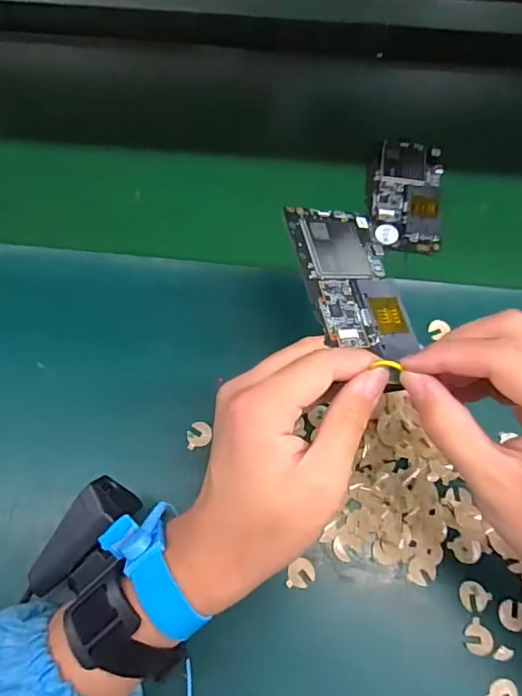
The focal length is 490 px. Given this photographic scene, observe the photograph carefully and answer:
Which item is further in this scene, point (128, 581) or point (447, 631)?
point (447, 631)

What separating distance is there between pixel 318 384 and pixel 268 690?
0.659ft

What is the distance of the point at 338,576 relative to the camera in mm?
323

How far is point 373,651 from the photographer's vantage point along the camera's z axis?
308 millimetres

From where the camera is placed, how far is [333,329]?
0.28m

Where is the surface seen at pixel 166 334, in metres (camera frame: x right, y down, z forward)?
(-0.080, -0.011, 0.415)

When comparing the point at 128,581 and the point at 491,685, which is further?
the point at 491,685

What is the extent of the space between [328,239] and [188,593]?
21.5cm

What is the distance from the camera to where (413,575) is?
1.055ft

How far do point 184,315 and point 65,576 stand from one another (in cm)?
21.6

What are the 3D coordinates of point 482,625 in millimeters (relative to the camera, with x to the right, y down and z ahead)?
(140, 175, 311)

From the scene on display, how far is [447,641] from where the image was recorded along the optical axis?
308 millimetres

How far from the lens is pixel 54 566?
275 millimetres

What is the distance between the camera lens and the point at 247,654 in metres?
0.30

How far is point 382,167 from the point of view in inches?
18.32

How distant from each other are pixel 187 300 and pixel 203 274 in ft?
0.09

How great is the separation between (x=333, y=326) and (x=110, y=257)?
22.6 cm

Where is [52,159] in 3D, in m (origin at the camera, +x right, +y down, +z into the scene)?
(-0.235, -0.212, 0.554)

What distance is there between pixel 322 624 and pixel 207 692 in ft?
0.26

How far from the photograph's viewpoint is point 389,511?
33.4 centimetres
